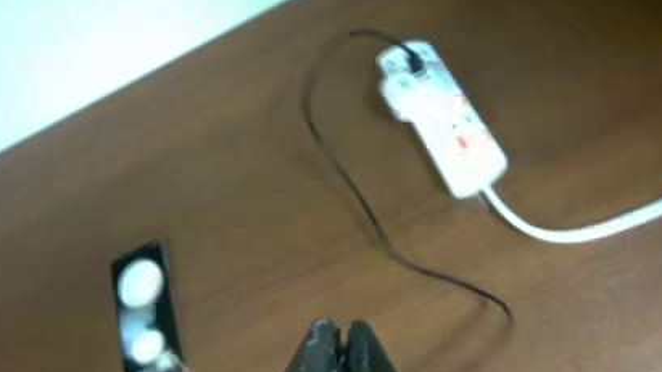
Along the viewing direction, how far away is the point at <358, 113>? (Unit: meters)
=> 0.641 m
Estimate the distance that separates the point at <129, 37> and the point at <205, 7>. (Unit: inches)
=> 4.5 in
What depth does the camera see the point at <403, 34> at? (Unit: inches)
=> 26.6 in
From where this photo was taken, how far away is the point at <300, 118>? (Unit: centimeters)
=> 66.4 cm
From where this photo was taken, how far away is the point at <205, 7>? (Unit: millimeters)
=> 729 mm
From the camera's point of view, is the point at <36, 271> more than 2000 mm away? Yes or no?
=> No
